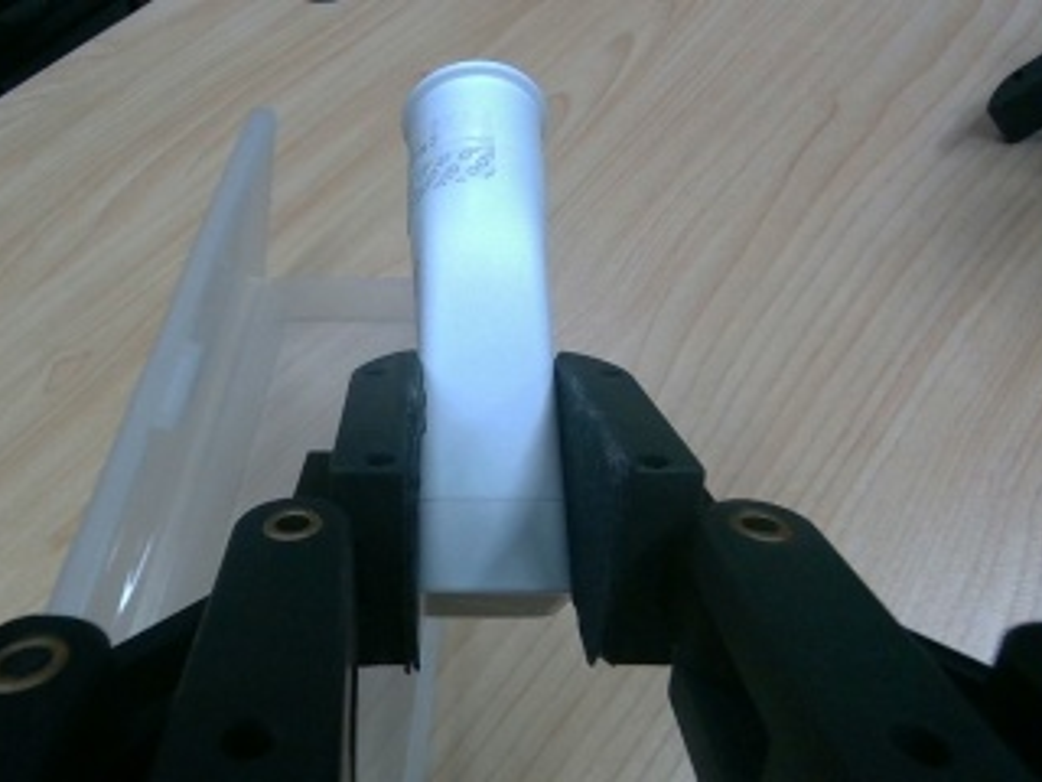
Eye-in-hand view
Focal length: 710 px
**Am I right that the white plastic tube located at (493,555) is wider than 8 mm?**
Yes.

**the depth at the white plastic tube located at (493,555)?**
Looks like 91 mm.

